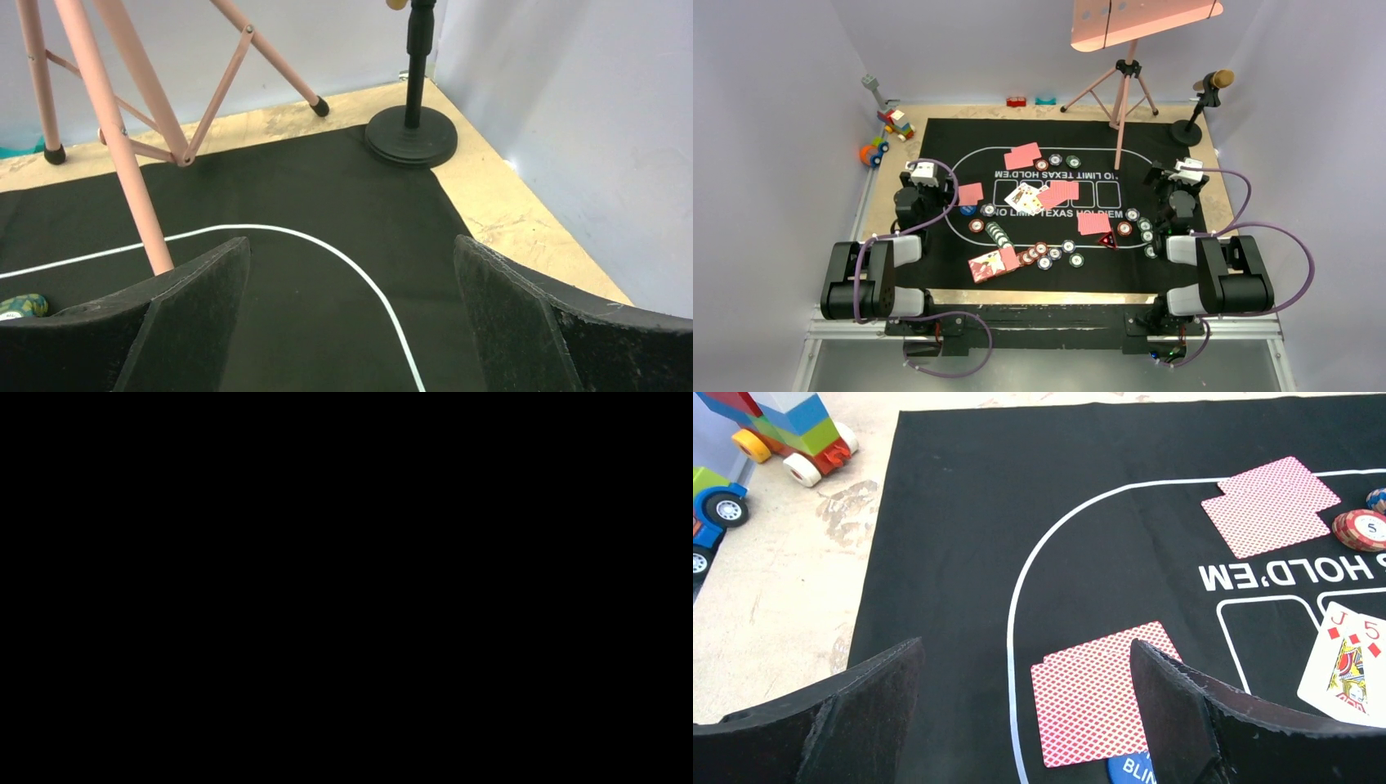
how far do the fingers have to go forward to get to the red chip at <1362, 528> 142 millimeters
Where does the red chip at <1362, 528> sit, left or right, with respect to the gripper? right
